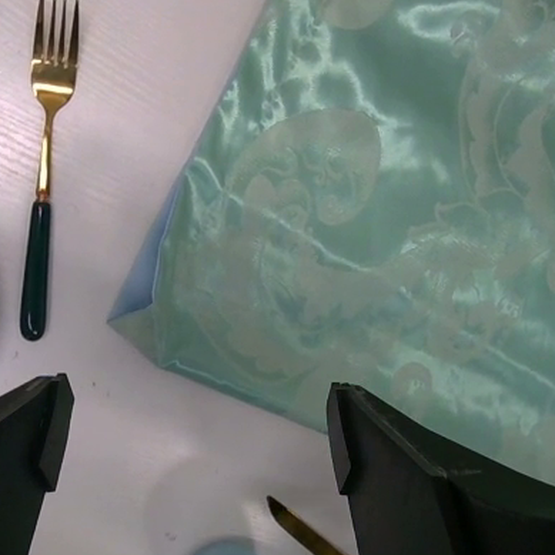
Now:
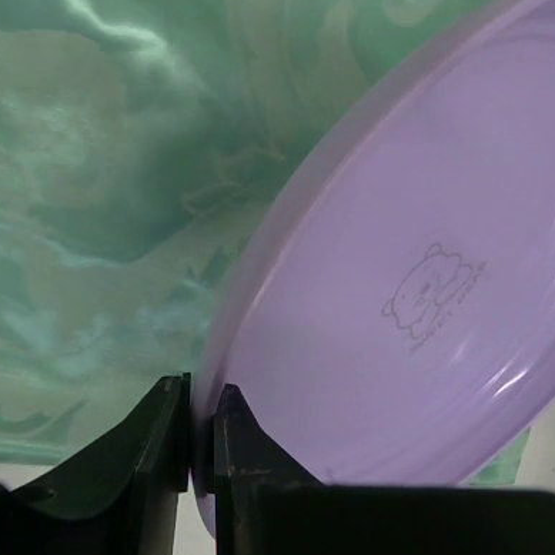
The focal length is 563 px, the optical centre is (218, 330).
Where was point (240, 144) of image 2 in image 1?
[453, 200]
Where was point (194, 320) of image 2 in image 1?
[399, 327]
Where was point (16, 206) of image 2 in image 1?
[301, 219]
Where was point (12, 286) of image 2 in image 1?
[285, 273]
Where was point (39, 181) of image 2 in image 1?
[318, 205]
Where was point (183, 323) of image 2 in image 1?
[390, 327]
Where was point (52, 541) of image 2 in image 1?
on the gripper
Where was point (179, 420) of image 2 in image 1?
on the gripper
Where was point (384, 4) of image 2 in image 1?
out of view
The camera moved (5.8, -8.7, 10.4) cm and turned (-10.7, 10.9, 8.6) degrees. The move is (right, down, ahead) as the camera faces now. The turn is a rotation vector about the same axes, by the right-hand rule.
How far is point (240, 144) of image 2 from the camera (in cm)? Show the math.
Match in image 1: (453, 200)
Lens distortion: small
Without the rotation = (453, 200) rotated by (10.7, -10.9, -8.6) degrees = (317, 67)
Shift in x = 317 - 240 = 77 px
Pixels from centre = 317 - 218 = 99 px
Depth = (focal length * move right - pixels from centre * move ahead) / shift = (563 * 5.8 - 99 * 10.4) / 77 = (3265.4 - 1029.6) / 77 = 2235.8 / 77 = 29.0 cm
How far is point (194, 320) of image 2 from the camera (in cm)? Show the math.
Match in image 1: (399, 327)
Lens distortion: small
Without the rotation = (399, 327) rotated by (10.7, -10.9, -8.6) degrees = (279, 204)
Shift in y = 204 - 320 = -116 px
Pixels from centre = 204 - 330 = -126 px
Depth = (focal length * move down - pixels from centre * move ahead) / shift = (563 * (-8.7) - (-126) * 10.4) / (-116) = (-4898.1 - (-1310.4)) / (-116) = -3587.7 / (-116) = 30.9 cm
